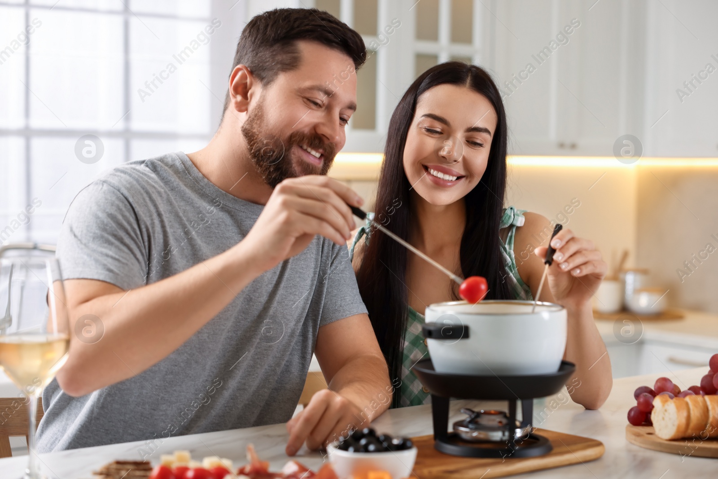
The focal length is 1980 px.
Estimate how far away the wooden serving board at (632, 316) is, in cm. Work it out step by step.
Edge pixels: (593, 315), (684, 315)
Real size ≈ 27.0 cm
Size in the image = 684 − 593 = 91 px
Distance = focal length × real size / size in the image = 1980 × 27.0 / 91 = 587.5 cm
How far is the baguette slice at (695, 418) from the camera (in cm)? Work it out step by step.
Edge pixels: (695, 395), (697, 436)
Real size ≈ 5.4 cm
Size in the image = √((697 − 695)² + (436 − 395)²) = 41 px
Distance = focal length × real size / size in the image = 1980 × 5.4 / 41 = 260.8 cm
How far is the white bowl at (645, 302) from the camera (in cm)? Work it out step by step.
Edge pixels: (627, 300), (667, 300)
Real size ≈ 12.1 cm
Size in the image = 667 − 627 = 40 px
Distance = focal length × real size / size in the image = 1980 × 12.1 / 40 = 599.0 cm
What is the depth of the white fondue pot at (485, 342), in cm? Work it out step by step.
Edge pixels: (422, 335), (567, 335)
Real size ≈ 18.3 cm
Size in the image = 567 − 422 = 145 px
Distance = focal length × real size / size in the image = 1980 × 18.3 / 145 = 249.9 cm
